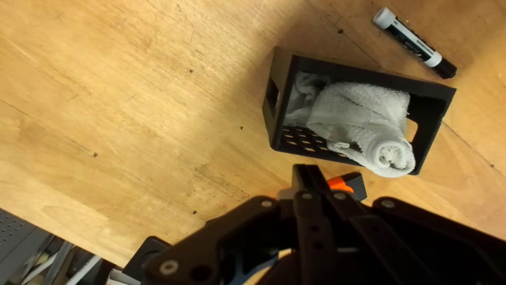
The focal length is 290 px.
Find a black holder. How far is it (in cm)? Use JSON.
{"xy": [292, 139], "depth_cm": 26.7}
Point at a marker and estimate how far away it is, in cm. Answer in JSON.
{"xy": [385, 20], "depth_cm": 31.6}
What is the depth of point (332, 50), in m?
0.34
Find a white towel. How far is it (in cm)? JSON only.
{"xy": [357, 117], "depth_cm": 23.7}
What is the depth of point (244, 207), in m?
0.12
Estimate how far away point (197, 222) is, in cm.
42.3
